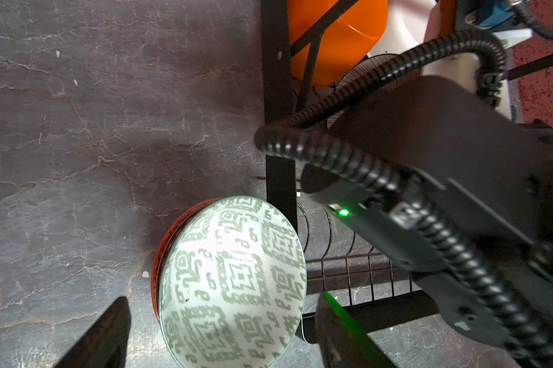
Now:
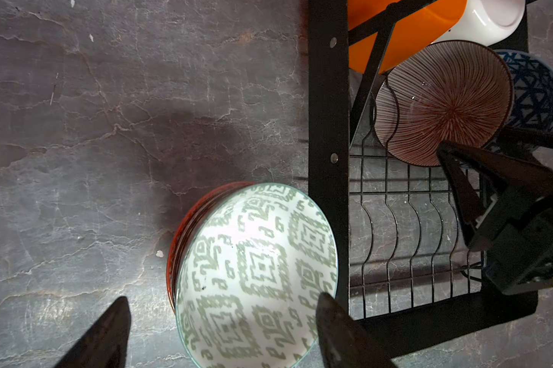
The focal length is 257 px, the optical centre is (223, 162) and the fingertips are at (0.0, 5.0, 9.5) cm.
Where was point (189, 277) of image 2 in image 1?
[173, 290]
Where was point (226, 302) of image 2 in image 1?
[209, 312]
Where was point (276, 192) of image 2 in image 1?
[245, 204]
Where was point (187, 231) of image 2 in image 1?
[167, 246]
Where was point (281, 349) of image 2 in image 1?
[261, 349]
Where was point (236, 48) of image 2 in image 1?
[207, 82]
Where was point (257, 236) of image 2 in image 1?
[235, 248]
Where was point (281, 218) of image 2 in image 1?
[254, 229]
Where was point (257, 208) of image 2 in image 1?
[231, 221]
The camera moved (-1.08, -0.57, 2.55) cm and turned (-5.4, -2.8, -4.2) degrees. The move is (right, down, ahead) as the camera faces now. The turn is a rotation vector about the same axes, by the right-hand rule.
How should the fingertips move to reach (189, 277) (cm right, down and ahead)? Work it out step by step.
In image 1: (173, 290)
Lens distortion: small, but non-square pixels can throw off triangulation
Estimated depth ≈ 17.6 cm
Right of the camera ≈ -2.3 cm
Down from the camera ≈ 7.4 cm
Offset = (right, down, depth) − fingertips = (-2.3, 7.4, 17.6) − (0.0, 5.0, 9.5) = (-2.3, 2.4, 8.1) cm
Between the fingers? no
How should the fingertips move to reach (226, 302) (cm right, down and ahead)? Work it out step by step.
In image 1: (209, 312)
Lens distortion: small
With the camera's turn undone = (209, 312) rotated by (5.4, 2.8, 4.2) degrees = (212, 280)
Shift in y = 280 − 302 = -22 px
Pixels from centre = 280 − 162 = 118 px
Depth = (focal length × move down − pixels from centre × move ahead) ÷ shift = (257 × (-0.57) − 118 × 2.55) ÷ (-22) = (-146.49 − 300.9) ÷ (-22) = -447.39 ÷ (-22) = 20.3 cm
Right of the camera ≈ 0.3 cm
Down from the camera ≈ 10.4 cm
Offset = (right, down, depth) − fingertips = (0.3, 10.4, 20.3) − (0.0, 5.0, 9.5) = (0.3, 5.4, 10.8) cm
Between the fingers? no
